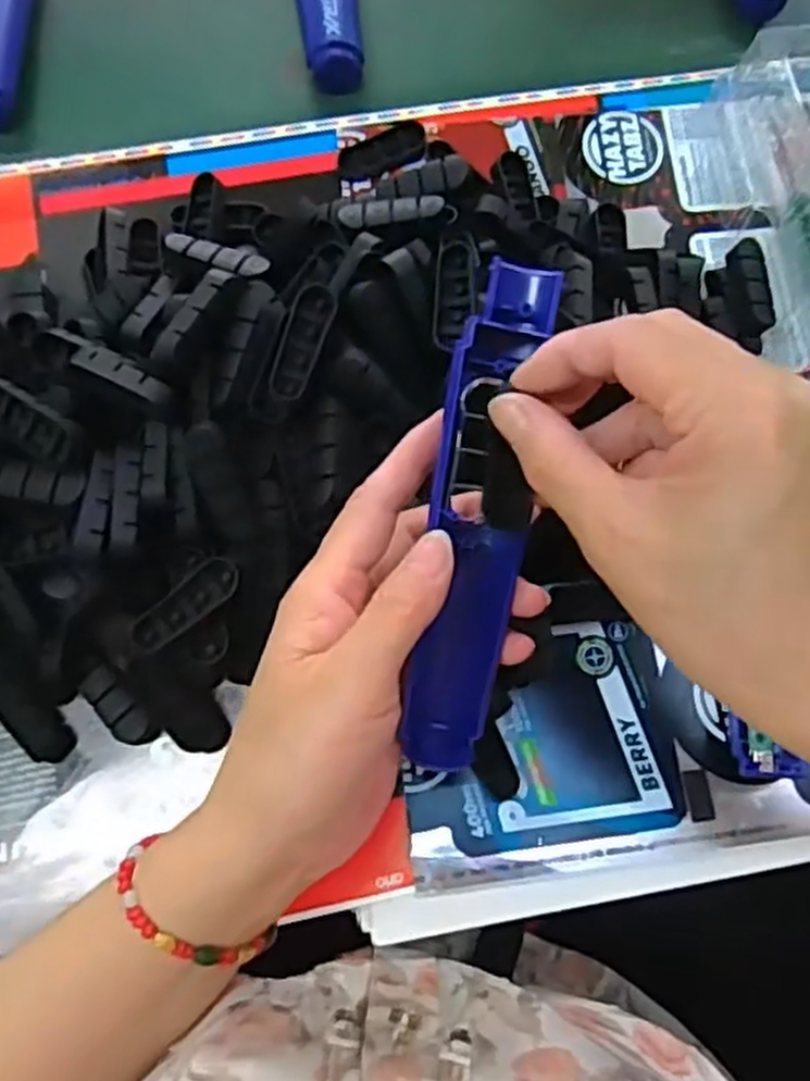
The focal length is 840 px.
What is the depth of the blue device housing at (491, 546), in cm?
29.3
